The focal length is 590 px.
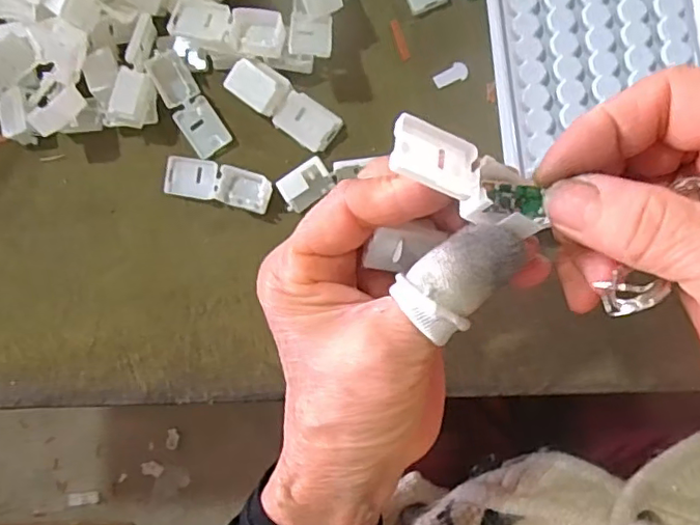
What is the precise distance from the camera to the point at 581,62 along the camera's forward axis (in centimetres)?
27.1

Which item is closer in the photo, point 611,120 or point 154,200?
point 611,120

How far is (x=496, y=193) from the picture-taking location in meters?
0.175

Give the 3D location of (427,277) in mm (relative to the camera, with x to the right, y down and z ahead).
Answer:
(25, 5, 189)

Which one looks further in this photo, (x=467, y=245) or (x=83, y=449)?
(x=83, y=449)

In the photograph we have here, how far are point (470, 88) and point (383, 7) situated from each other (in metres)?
0.061

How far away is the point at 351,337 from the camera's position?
0.194 m

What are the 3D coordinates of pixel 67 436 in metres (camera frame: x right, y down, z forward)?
(-0.514, 0.316, 1.065)

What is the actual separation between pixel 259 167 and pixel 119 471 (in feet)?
2.984

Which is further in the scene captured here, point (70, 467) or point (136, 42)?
point (70, 467)

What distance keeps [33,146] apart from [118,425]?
0.847 meters

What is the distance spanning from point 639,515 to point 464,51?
24.2 cm

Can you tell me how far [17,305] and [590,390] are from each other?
29.7 centimetres

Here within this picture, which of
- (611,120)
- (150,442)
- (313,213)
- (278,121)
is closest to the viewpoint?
(611,120)

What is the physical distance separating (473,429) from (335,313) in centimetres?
21.5

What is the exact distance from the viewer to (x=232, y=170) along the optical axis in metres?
0.297

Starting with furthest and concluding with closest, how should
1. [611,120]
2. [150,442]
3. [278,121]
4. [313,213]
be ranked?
[150,442] → [278,121] → [313,213] → [611,120]

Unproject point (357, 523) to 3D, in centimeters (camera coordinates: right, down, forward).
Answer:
(0.3, 10.1, 22.8)

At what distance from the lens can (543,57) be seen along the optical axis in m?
0.272

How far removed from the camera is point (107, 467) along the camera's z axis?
40.71 inches

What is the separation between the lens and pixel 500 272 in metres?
0.184

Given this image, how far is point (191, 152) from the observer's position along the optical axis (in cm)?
30.6

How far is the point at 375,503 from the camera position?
228 millimetres
